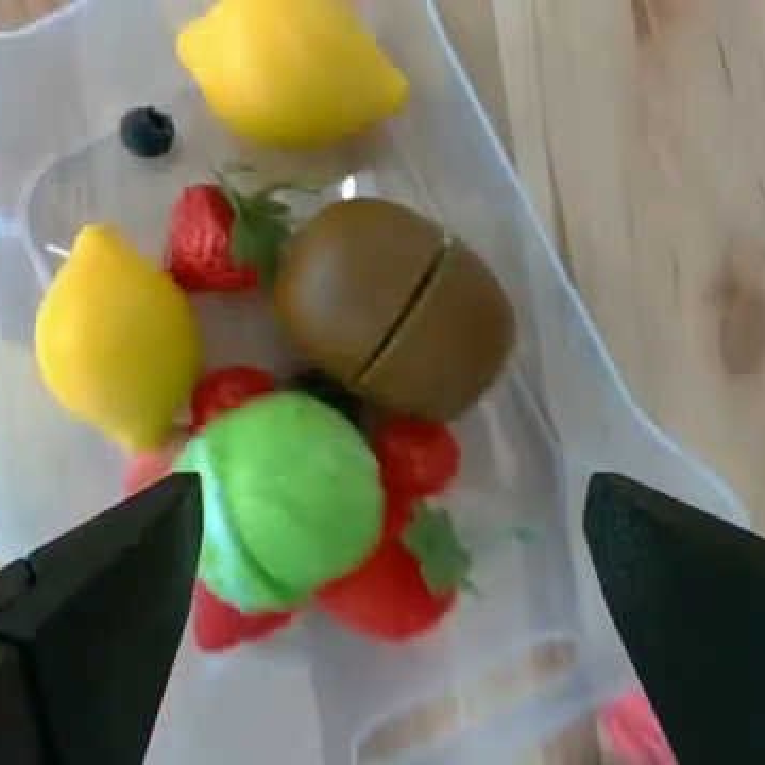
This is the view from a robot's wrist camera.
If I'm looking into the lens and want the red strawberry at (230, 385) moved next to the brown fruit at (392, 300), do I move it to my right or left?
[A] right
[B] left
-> B
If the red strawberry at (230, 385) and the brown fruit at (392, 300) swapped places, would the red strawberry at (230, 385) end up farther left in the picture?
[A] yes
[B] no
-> B
